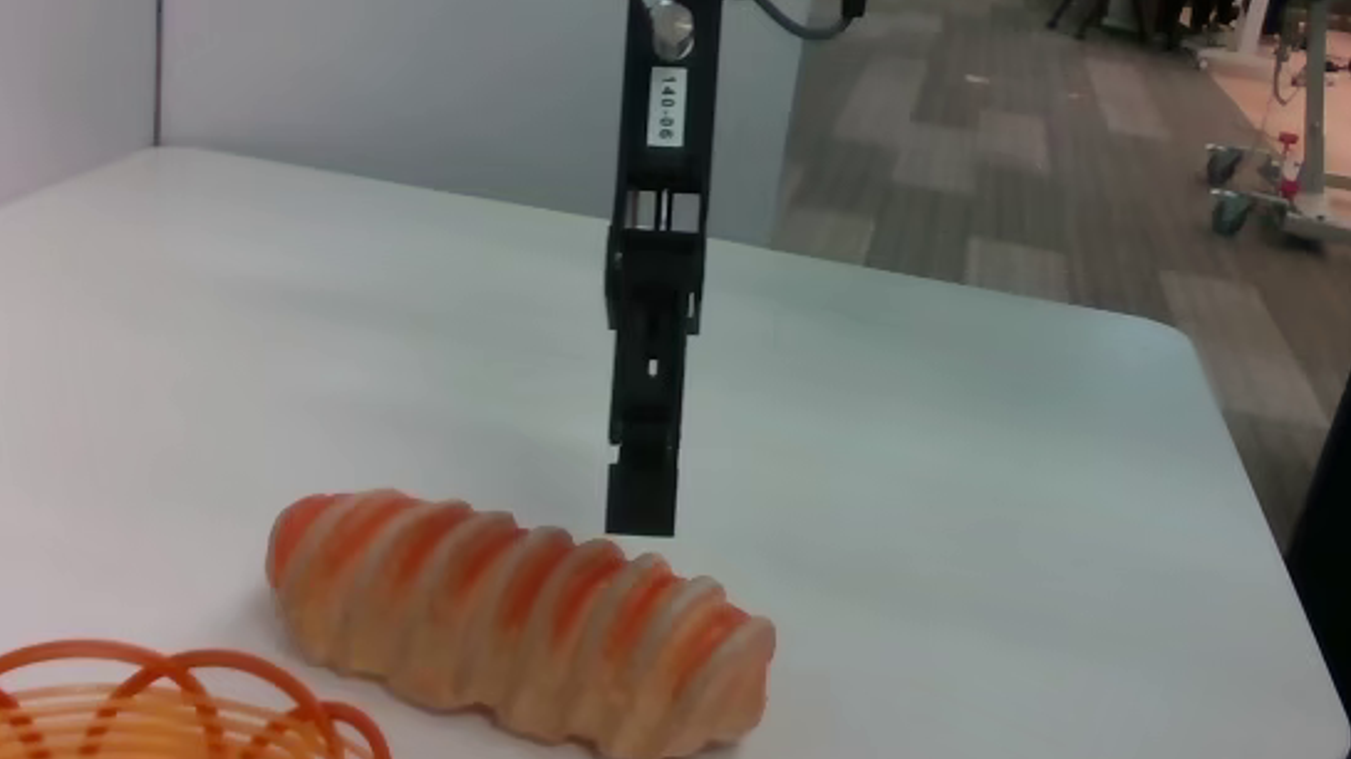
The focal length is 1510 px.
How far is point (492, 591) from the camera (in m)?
0.392
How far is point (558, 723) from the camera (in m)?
0.384
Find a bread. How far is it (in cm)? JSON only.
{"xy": [462, 606], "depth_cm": 39.1}
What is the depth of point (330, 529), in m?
0.412
